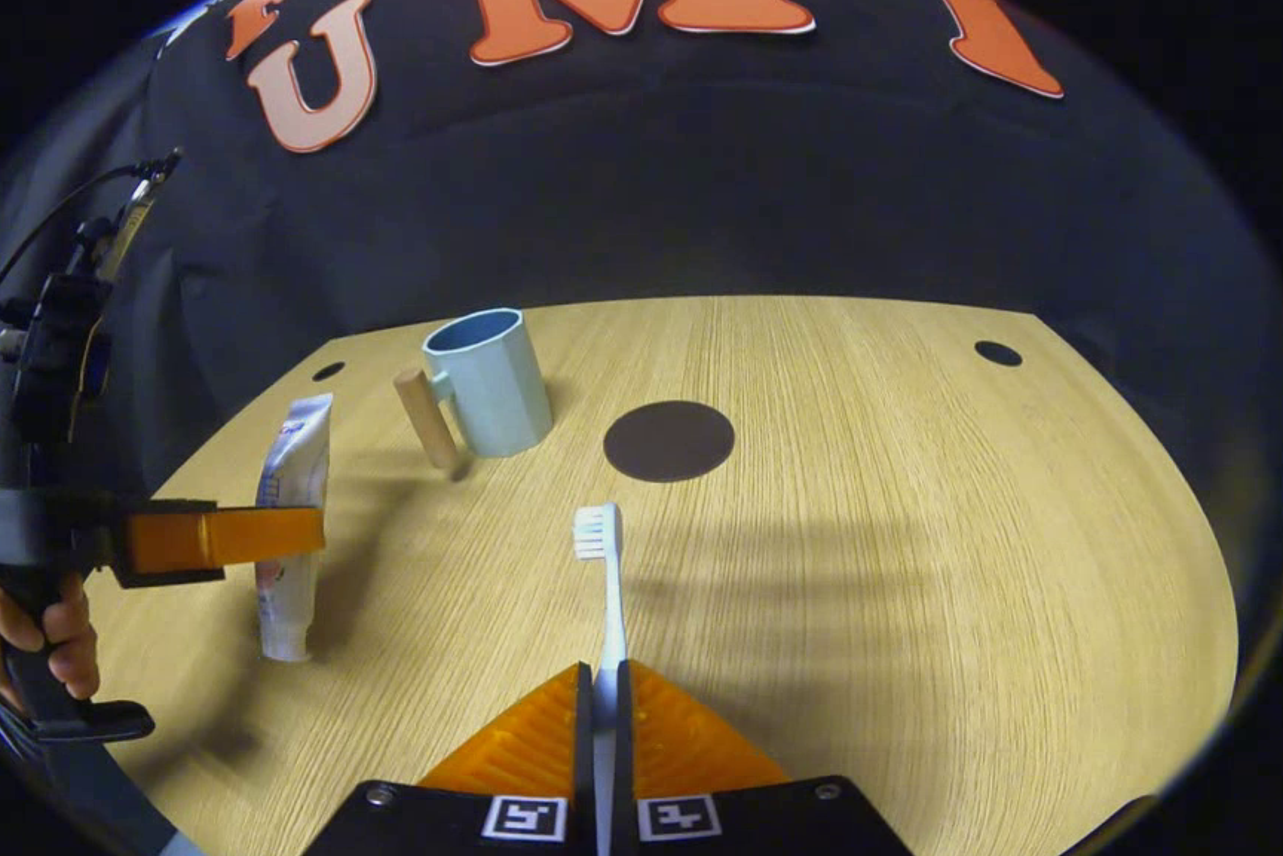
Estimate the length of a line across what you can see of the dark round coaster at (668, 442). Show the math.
True span ≈ 9.4 cm
Edges: (603, 441), (735, 441)
Span in pixels = 735 - 603 = 132 px
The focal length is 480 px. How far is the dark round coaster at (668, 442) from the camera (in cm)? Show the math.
Depth = focal length · true span / span in pixels = 480 · 9.4 / 132 = 34.2 cm
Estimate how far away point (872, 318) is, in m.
0.428
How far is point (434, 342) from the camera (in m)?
0.325
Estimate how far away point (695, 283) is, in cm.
51.4
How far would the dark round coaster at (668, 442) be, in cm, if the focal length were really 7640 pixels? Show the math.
Depth = focal length · true span / span in pixels = 7640 · 9.4 / 132 = 544.1 cm
